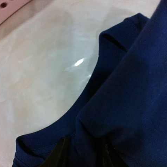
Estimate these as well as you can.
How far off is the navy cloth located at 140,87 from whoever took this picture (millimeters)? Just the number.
82
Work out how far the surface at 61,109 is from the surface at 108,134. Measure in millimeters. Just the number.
46
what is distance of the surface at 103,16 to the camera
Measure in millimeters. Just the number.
102
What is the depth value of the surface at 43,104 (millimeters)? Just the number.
106
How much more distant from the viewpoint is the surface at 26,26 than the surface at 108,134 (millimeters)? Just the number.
24
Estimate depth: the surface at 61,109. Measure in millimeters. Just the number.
104
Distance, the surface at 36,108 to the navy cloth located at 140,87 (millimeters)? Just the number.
94
